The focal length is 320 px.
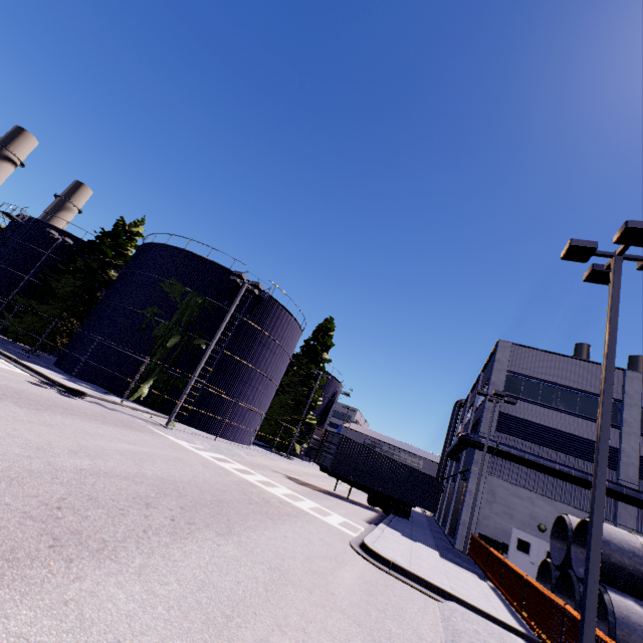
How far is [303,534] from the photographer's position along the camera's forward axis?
9.50 m

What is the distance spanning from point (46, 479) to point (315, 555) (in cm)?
622

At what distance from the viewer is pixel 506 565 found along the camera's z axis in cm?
1212

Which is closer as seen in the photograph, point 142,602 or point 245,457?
point 142,602

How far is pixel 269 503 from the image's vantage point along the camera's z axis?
1148 cm

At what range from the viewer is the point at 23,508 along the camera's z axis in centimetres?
466

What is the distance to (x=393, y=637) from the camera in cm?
566

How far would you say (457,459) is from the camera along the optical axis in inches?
1256

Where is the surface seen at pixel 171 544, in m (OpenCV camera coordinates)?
(-2.58, 3.82, 5.52)

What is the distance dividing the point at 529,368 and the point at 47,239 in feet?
157

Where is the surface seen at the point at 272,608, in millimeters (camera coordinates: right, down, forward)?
(-745, 4388, 4918)

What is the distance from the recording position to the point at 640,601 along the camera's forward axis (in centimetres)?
920

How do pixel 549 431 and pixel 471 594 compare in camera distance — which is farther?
pixel 549 431

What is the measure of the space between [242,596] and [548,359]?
26.7 metres

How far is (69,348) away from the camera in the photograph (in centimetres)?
2531

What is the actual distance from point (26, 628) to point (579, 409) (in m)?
28.6

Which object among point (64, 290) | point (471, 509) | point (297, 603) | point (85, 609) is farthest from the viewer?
point (64, 290)

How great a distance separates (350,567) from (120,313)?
24221 millimetres

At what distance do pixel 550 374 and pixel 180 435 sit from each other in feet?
83.6

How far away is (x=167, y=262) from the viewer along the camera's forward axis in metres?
26.3

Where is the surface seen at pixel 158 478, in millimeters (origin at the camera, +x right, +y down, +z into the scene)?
(-4459, 4295, 8781)

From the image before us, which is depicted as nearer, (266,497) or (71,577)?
(71,577)

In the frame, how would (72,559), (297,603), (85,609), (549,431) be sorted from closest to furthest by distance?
(85,609)
(72,559)
(297,603)
(549,431)
